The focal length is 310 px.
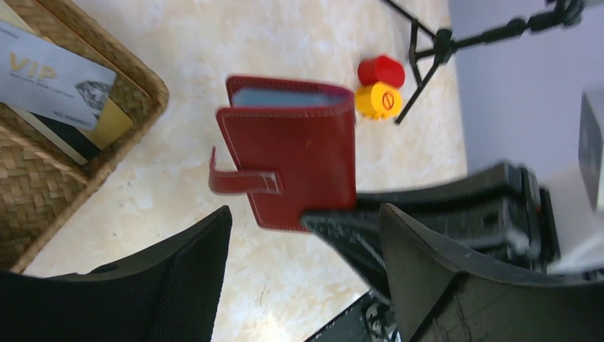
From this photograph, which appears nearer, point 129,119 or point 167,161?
point 129,119

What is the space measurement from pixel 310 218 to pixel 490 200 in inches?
4.08

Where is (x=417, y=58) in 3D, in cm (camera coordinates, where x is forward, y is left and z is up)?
(47.1, -17.0, 17.4)

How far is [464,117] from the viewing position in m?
0.601

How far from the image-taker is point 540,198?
0.520 feet

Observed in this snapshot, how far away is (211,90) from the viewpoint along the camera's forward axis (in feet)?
1.016

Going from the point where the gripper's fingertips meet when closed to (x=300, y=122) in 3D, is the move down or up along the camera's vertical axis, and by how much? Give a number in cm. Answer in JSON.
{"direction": "up", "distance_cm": 4.3}

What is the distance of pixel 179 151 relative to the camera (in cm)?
29.5

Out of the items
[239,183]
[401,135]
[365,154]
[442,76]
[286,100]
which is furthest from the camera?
[442,76]

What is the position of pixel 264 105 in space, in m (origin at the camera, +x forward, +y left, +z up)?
(0.166, 0.023, 0.035)

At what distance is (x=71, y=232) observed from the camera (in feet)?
0.819

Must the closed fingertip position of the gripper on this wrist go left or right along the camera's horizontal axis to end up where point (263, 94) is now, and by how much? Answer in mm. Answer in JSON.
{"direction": "left", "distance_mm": 24}

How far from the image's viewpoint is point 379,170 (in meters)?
0.465

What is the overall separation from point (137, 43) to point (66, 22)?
0.050 metres

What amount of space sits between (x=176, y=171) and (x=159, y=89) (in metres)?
0.095

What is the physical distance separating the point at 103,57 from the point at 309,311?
14.20 inches

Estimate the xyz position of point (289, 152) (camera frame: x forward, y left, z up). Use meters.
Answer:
(0.170, 0.010, 0.010)

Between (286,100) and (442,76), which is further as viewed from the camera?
(442,76)

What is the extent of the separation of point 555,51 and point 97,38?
623mm

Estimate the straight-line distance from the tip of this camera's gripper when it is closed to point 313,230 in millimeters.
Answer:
60

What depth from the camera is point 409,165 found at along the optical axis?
50.7cm

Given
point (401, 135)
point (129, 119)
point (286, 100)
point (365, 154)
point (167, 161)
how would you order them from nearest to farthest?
point (286, 100) < point (129, 119) < point (167, 161) < point (365, 154) < point (401, 135)

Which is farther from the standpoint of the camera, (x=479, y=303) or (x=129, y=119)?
(x=129, y=119)

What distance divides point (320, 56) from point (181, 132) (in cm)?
19.6

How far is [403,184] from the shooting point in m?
0.502

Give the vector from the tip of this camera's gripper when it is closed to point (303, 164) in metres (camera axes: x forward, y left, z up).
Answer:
(0.025, 0.002, 0.023)
